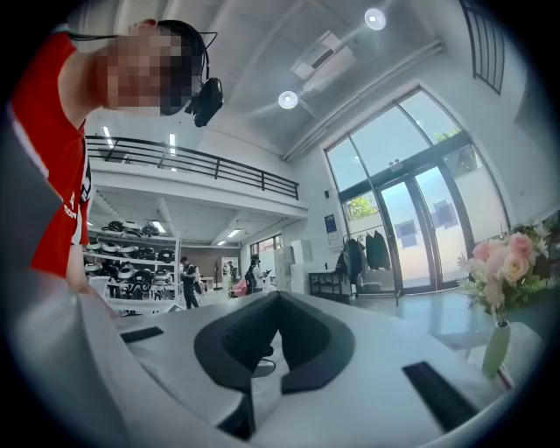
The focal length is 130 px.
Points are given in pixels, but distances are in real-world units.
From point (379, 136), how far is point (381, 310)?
3.982 m

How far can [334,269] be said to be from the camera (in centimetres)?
285.0

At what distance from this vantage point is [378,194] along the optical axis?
272.1 cm

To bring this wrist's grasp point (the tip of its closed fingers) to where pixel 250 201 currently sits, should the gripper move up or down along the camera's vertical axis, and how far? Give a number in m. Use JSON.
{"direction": "up", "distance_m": 0.568}

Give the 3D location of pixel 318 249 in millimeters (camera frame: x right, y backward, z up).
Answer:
(1044, -3511, -728)

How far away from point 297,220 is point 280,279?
77.89 inches

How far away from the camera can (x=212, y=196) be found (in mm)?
2620

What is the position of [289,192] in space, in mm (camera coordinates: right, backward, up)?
(290, -4124, 969)

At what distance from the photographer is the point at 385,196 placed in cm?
260.3

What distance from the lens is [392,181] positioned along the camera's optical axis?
7.944 ft

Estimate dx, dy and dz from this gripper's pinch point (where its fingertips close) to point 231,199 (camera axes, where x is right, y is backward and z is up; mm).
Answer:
(-1083, -2729, 599)

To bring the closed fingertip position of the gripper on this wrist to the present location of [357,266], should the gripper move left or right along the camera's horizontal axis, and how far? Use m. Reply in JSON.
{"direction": "right", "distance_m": 1.674}

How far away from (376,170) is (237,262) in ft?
23.384

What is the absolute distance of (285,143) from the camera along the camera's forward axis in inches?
179.15

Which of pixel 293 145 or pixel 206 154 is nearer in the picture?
pixel 206 154

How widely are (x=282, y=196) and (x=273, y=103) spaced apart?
2976 millimetres

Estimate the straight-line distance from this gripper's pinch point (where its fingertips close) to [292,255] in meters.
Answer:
3.978

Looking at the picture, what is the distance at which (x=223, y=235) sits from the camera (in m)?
5.035

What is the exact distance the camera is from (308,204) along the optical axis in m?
3.961

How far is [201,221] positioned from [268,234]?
8.796ft

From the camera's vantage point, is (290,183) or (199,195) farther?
(290,183)

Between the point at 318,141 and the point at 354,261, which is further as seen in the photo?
the point at 318,141

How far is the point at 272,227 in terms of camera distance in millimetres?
5338

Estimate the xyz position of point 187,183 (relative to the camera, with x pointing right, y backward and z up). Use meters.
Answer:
(-1.934, -2.376, 0.840)

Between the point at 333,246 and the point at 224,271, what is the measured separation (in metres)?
5.616
